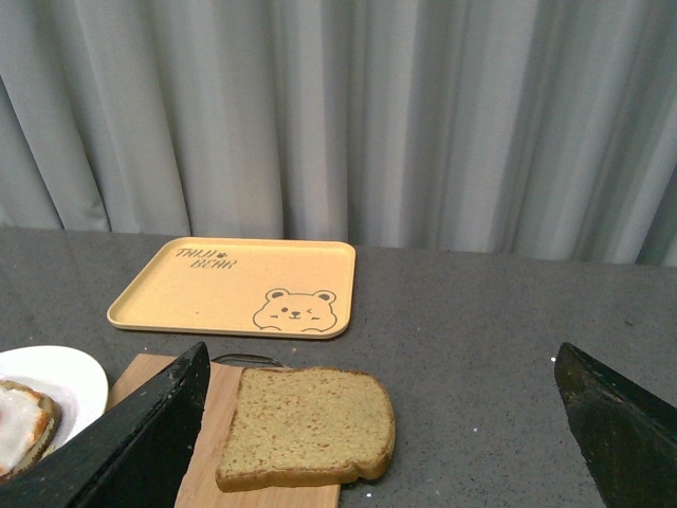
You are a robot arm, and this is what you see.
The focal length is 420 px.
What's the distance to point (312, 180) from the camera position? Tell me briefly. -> The estimated depth of point (312, 180) from the camera is 67.2 centimeters.
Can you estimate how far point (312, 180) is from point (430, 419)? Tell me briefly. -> Taking depth into account, point (430, 419) and point (312, 180) are 40.7 centimeters apart.
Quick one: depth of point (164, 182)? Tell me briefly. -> Relative to the camera, point (164, 182) sits at a depth of 68.7 centimeters.
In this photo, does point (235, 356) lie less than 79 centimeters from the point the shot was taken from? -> yes
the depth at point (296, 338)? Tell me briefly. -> Point (296, 338) lies at roughly 51.3 centimeters from the camera.
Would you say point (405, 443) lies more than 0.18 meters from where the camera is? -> yes
